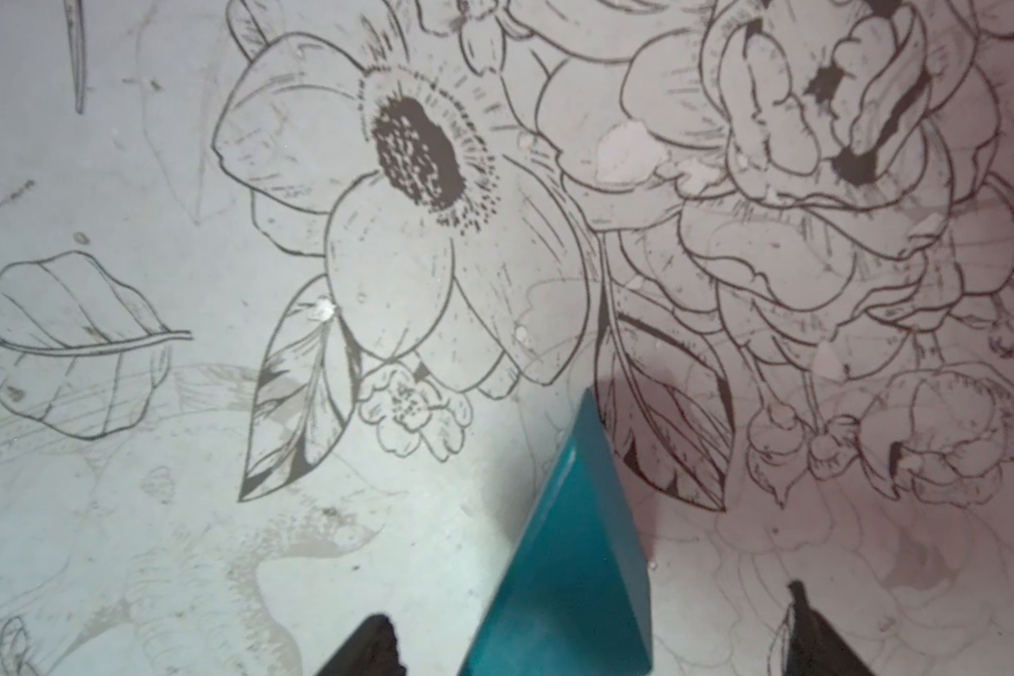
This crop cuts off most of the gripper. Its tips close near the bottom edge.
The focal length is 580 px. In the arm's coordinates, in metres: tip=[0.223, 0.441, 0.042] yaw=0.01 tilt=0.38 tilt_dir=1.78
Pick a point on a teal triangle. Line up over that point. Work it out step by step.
Teal triangle: at (565, 600)
Where the gripper would land: (594, 645)
Gap right in the picture ≈ -0.005 m
Gap up in the picture ≈ 0.007 m
Picture right, in the arm's axes = (cos(yaw), sin(yaw)) = (cos(0.01), sin(0.01)) = (1.000, 0.010)
Picture up, in the arm's axes = (-sin(yaw), cos(yaw)) = (-0.010, 1.000)
Move = gap right × picture right + gap up × picture up = -0.005 × (1.000, 0.010) + 0.007 × (-0.010, 1.000) = (-0.005, 0.007) m
Goal = tip + move = (0.223, 0.441) + (-0.005, 0.007) = (0.218, 0.448) m
Distance to move = √((-0.005)² + 0.007²) = 0.009 m
Lined up before moving (within 0.02 m)? 0.009 < 0.02, so yes
